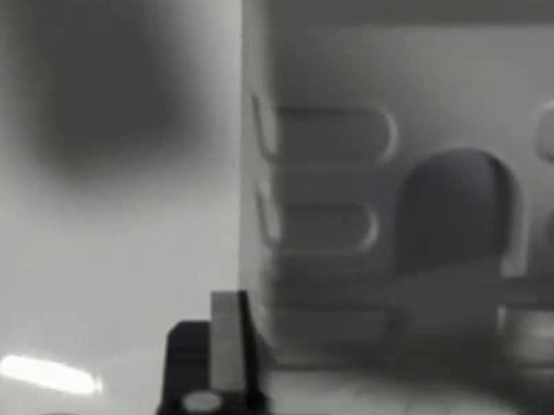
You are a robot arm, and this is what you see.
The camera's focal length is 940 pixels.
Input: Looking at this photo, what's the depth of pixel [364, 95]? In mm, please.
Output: 128 mm
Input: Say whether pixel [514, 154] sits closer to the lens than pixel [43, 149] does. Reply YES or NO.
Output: YES
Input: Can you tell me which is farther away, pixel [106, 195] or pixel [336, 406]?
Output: pixel [106, 195]
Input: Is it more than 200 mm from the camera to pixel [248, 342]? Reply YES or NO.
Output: NO
